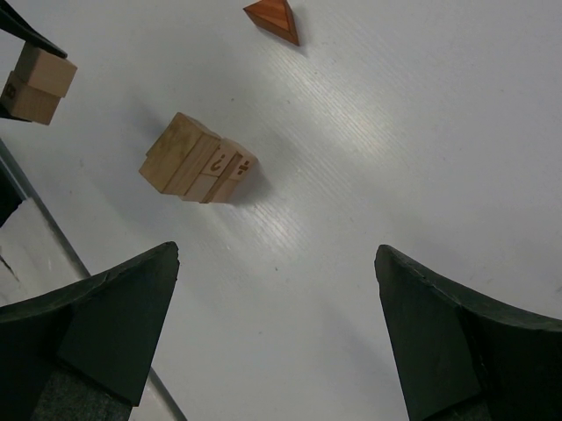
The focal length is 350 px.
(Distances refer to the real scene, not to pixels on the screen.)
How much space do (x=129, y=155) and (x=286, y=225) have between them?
8.49 inches

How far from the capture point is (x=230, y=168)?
12.80 inches

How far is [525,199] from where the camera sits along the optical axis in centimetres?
27.8

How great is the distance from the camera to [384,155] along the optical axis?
31.5 cm

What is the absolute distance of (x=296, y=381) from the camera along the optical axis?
0.337m

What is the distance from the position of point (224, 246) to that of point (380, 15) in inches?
10.75

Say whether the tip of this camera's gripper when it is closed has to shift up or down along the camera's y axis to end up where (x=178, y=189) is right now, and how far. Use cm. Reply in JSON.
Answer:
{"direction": "up", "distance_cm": 3.4}

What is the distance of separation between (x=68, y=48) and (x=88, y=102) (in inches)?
3.25

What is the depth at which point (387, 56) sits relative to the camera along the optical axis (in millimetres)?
316

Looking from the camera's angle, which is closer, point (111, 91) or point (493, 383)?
point (493, 383)

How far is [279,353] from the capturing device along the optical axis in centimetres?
34.4

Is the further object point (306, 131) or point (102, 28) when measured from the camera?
point (102, 28)

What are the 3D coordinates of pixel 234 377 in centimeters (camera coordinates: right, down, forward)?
(-5.7, 17.8, 35.9)

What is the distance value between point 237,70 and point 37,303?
33.0cm

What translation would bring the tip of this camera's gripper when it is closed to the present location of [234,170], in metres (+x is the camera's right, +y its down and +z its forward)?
(-0.047, -0.055, 0.183)

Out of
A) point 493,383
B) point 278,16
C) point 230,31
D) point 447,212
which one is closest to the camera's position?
point 493,383

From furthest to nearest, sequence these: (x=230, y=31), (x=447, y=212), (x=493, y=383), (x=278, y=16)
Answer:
(x=230, y=31)
(x=278, y=16)
(x=447, y=212)
(x=493, y=383)

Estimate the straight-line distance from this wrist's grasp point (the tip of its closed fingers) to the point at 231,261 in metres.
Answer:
0.224

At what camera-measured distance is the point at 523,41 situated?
0.280 m

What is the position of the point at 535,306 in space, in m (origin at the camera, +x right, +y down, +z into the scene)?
(0.199, 0.079, 0.274)

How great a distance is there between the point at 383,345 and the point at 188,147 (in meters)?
0.241

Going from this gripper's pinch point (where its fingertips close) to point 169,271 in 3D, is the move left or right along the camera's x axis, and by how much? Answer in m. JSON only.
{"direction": "left", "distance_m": 0.043}

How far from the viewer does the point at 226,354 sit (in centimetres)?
36.3

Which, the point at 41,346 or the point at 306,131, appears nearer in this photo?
the point at 41,346

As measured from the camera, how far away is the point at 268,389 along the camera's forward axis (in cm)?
34.7

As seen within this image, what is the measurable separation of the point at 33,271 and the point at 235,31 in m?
0.404

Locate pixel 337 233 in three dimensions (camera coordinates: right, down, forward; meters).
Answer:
(0.047, 0.024, 0.327)
